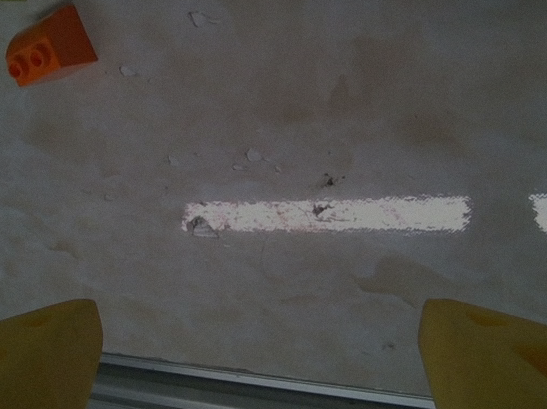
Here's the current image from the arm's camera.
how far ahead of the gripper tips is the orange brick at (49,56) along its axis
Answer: 14.0 centimetres or so.
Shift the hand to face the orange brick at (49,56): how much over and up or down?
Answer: Move 10.2 centimetres left and 2.8 centimetres up.
